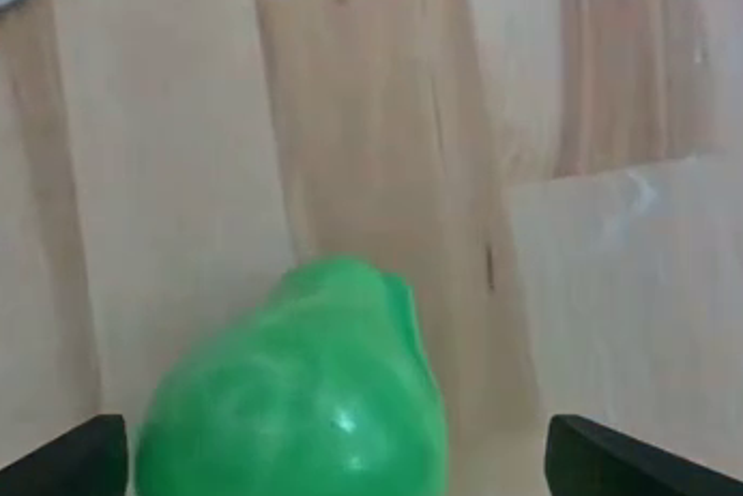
Q: What left-right shift would put the TCP in line with the round green vegetable at (290, 449)? (in meters)
A: left by 0.011 m
